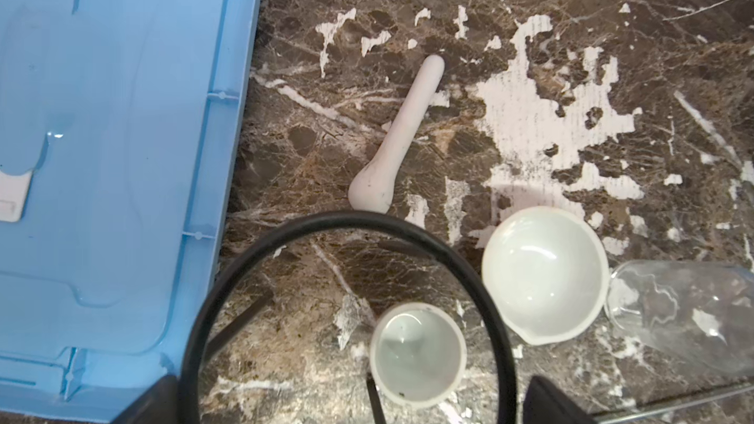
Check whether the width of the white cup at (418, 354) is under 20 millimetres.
no
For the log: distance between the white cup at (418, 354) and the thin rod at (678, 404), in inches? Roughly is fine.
6 inches
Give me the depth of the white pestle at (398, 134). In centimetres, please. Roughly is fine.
20 centimetres
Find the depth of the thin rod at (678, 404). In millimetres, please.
201 millimetres
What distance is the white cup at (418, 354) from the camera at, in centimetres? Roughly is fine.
17 centimetres
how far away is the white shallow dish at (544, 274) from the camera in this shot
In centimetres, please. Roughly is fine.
19 centimetres
